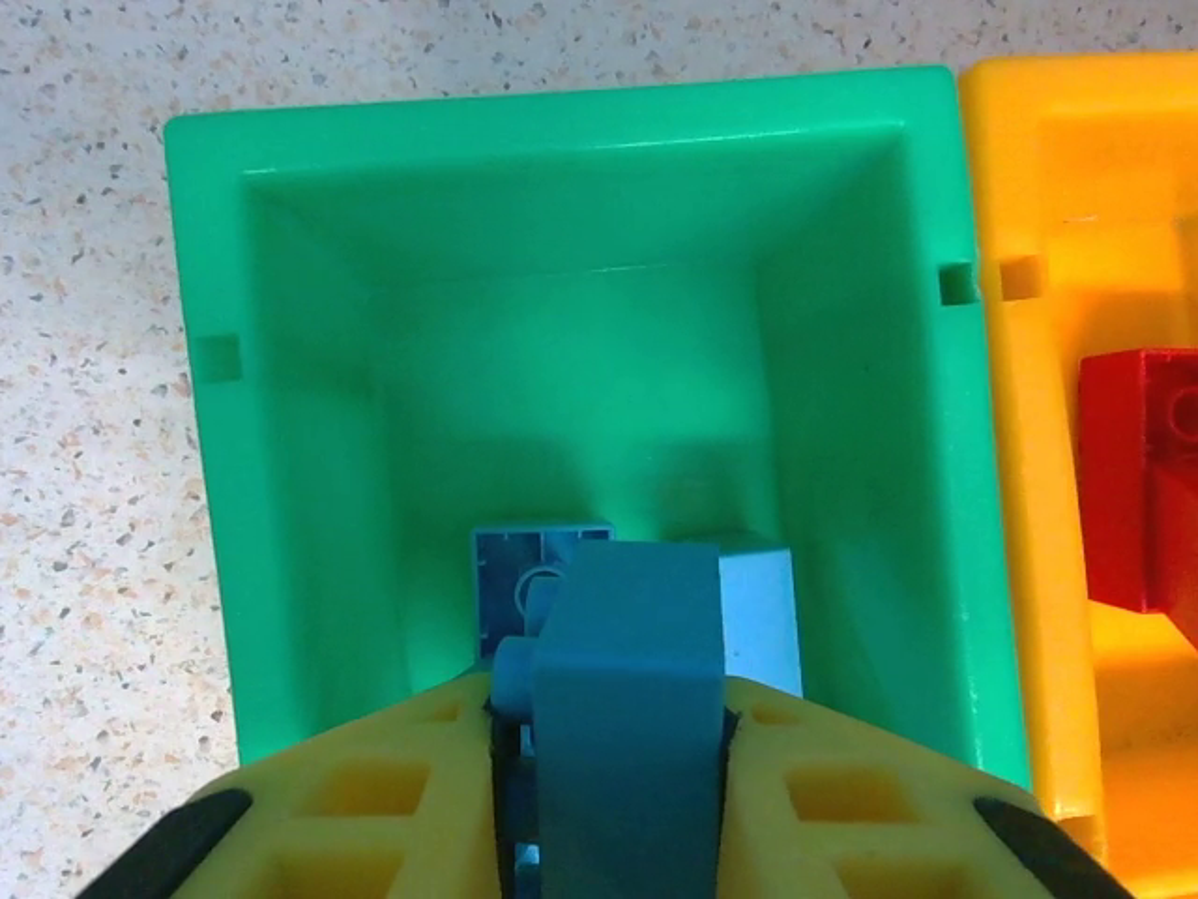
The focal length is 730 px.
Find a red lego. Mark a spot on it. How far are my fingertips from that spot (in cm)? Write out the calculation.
Where the fingertips would meet: pixel (608, 716), depth ≈ 9.3 cm
Red lego: pixel (1137, 394), depth ≈ 17.3 cm
Ahead = object depth − fingertip depth = 17.3 − 9.3 = 8.0 cm
Right of the fingertips ≈ 12.8 cm
Down from the fingertips ≈ -4.7 cm
Total distance = √(ahead² + right² + down²) = √(8.0² + 12.8² + (-4.7)²) = 15.8 cm
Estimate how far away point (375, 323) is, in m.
0.174
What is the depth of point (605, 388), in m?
0.183
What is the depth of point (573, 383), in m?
0.182
